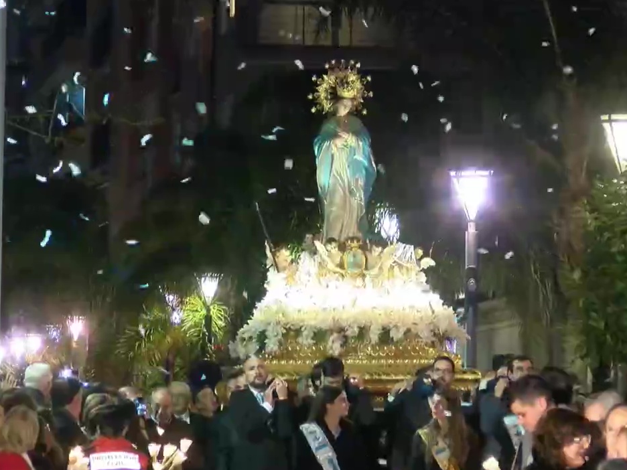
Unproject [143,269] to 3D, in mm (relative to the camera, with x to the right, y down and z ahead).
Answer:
(-3934, 799, 37102)

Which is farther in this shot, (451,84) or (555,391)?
(451,84)

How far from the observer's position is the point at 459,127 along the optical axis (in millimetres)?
29873

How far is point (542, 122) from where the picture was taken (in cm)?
2614

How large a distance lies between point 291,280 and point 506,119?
25.7 feet

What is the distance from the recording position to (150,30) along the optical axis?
49.9 metres

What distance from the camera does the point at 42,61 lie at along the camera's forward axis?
166ft

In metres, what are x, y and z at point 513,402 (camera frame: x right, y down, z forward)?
(1.09, 0.91, 8.76)

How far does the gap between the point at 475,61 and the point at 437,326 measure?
7.21 meters

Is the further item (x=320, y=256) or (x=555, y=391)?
(x=320, y=256)

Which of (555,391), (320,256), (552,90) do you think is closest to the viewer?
(555,391)

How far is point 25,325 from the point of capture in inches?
1535

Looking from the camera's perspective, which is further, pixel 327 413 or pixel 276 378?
pixel 276 378

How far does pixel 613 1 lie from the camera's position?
913 inches

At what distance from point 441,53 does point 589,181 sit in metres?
4.18

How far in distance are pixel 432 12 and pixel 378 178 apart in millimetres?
6463

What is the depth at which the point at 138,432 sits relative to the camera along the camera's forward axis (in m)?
9.95

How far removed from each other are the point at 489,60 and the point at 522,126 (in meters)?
1.76

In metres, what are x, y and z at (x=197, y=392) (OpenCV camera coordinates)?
(-0.93, 1.27, 12.94)

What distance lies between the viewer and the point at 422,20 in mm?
25797

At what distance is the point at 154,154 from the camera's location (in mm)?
49467

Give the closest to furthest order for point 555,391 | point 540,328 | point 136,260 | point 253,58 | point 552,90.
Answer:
point 555,391 < point 552,90 < point 540,328 < point 136,260 < point 253,58

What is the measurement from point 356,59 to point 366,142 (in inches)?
1000
